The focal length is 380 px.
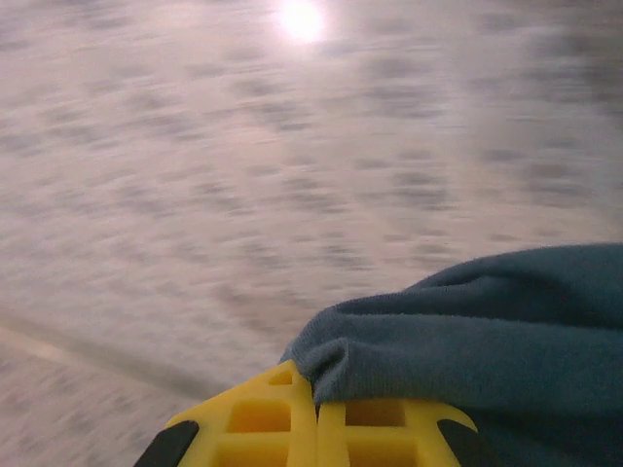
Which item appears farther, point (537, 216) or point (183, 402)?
point (183, 402)

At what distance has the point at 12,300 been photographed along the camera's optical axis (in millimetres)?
683

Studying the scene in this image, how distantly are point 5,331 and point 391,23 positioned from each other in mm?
971

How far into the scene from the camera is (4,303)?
2.300ft

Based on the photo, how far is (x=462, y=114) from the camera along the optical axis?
0.761 ft

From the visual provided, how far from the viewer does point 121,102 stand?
0.919 feet

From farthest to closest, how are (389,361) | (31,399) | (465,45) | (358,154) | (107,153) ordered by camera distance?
1. (31,399)
2. (107,153)
3. (358,154)
4. (465,45)
5. (389,361)

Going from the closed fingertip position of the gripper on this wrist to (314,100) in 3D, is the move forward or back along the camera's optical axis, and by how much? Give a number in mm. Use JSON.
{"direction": "forward", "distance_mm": 153}

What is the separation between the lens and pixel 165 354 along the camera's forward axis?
0.758m

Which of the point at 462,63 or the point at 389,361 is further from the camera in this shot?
the point at 462,63

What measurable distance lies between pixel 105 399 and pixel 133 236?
60.7 cm

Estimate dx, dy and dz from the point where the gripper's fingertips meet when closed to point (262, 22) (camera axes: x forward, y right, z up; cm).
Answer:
(12.0, -3.0, 15.5)

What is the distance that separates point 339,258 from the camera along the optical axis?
37.7 centimetres

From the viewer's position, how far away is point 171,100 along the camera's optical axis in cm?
27.0

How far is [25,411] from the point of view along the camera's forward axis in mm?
768

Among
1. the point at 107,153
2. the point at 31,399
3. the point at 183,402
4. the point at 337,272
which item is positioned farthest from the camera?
the point at 183,402

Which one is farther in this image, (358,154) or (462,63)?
(358,154)

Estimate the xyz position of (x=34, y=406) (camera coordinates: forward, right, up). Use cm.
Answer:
(77.7, -57.5, -35.6)

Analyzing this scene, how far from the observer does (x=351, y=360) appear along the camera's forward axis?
7.0cm

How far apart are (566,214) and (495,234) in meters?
0.050

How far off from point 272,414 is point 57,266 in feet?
1.897

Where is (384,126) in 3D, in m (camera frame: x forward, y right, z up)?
(0.250, 0.047, 0.070)

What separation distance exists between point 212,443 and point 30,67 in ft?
1.061

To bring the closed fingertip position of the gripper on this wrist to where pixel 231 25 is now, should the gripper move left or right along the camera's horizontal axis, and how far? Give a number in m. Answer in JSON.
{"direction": "left", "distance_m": 0.048}

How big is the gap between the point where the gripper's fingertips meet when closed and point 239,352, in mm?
603

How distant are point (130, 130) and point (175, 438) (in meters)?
0.294

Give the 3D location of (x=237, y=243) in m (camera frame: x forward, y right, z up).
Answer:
(0.395, -0.079, -0.010)
